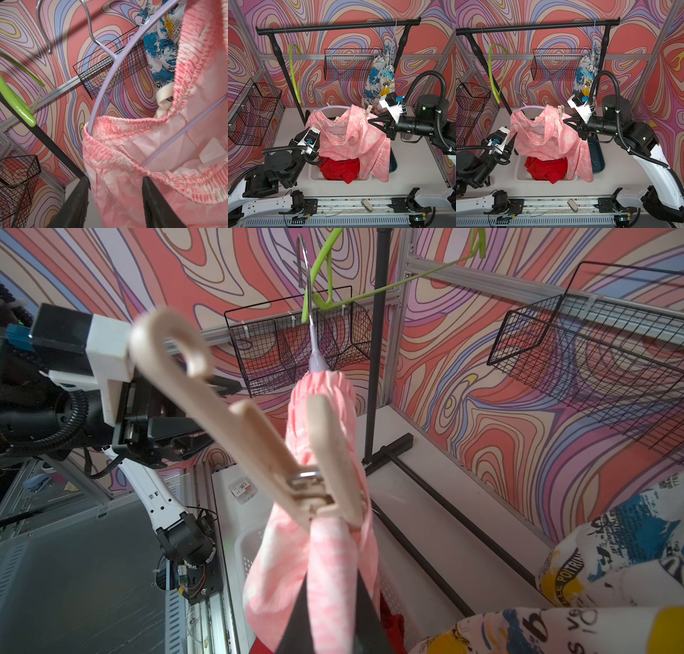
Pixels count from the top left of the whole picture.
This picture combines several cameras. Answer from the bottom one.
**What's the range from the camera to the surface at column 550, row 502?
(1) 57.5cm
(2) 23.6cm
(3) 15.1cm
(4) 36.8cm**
1

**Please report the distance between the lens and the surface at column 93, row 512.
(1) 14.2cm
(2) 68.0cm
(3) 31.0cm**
2

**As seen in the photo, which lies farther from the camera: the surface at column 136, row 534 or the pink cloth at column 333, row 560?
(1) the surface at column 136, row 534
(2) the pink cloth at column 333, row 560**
1

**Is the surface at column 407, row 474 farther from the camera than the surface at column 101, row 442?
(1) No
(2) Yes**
2

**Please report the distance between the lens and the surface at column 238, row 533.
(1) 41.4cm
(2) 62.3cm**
2

